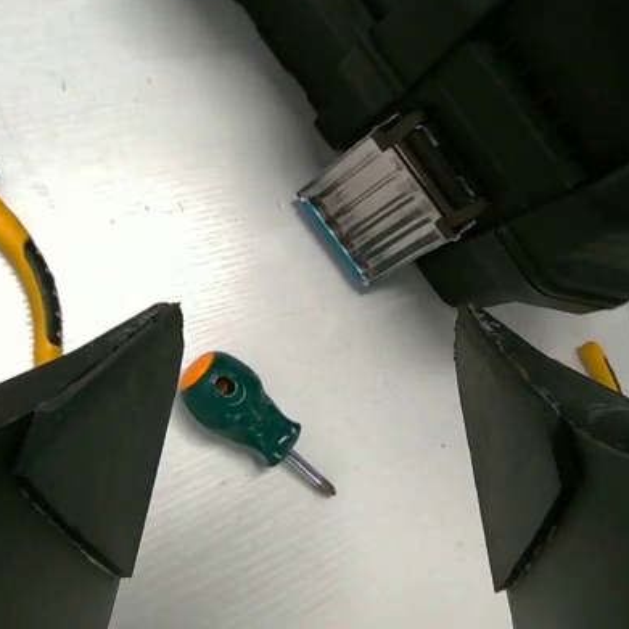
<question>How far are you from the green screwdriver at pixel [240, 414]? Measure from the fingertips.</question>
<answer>Approximately 15.0 centimeters.</answer>
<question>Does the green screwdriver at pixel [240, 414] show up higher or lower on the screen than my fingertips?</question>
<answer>Lower.</answer>
